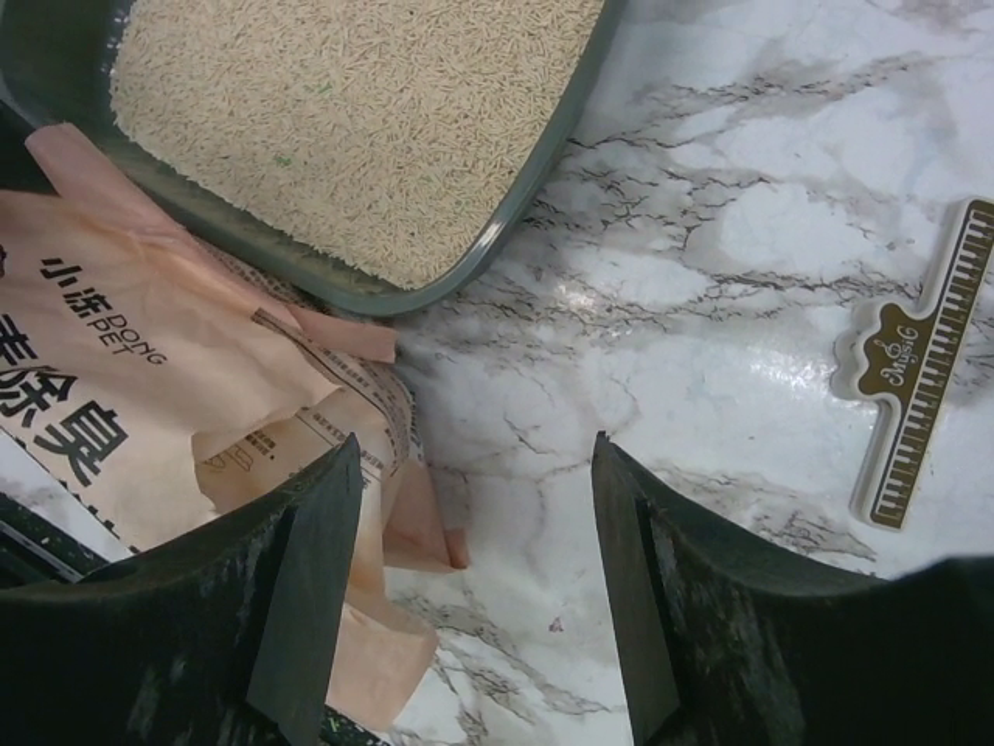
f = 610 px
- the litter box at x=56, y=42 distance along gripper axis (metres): 0.326
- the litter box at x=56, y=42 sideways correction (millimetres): left by 271
